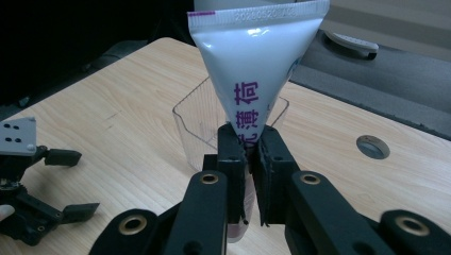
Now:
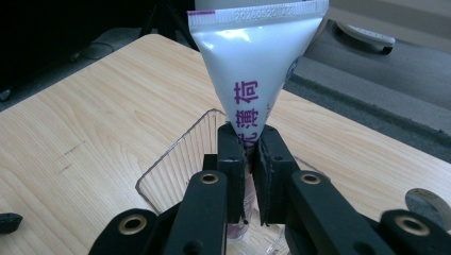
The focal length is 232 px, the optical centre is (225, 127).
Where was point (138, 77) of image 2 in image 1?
[157, 68]
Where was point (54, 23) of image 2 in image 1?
[70, 37]
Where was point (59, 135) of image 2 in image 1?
[101, 107]
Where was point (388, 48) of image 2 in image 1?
[373, 54]
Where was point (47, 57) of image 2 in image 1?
[62, 68]
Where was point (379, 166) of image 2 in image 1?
[339, 122]
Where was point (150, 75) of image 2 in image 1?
[166, 67]
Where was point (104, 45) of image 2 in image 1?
[112, 56]
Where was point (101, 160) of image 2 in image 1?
[135, 122]
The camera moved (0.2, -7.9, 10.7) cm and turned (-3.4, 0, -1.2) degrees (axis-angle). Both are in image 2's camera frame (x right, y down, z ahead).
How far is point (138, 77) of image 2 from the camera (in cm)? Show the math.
Same point in image 1: (157, 68)
Lens distortion: small
Without the rotation = (157, 68) rotated by (3.4, 0, 1.2) degrees = (157, 52)
Parallax in y = 52 - 77 = -25 px
Pixels from centre = 52 - 127 = -75 px
Depth = (focal length * move down - pixels from centre * move ahead) / parallax = (232 * (-7.9) - (-75) * 10.7) / (-25) = (-1832.8 - (-802.5)) / (-25) = -1030.3 / (-25) = 41.2 cm
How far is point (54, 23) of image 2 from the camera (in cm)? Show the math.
Same point in image 1: (70, 37)
Lens distortion: small
Without the rotation = (70, 37) rotated by (3.4, 0, 1.2) degrees = (68, 17)
Parallax in x = 68 - 54 = 14 px
Pixels from centre = 68 - 225 = -157 px
Depth = (focal length * move right - pixels from centre * move ahead) / parallax = (232 * 0.2 - (-157) * 10.7) / 14 = (46.4 - (-1679.9)) / 14 = 1726.3 / 14 = 123.3 cm
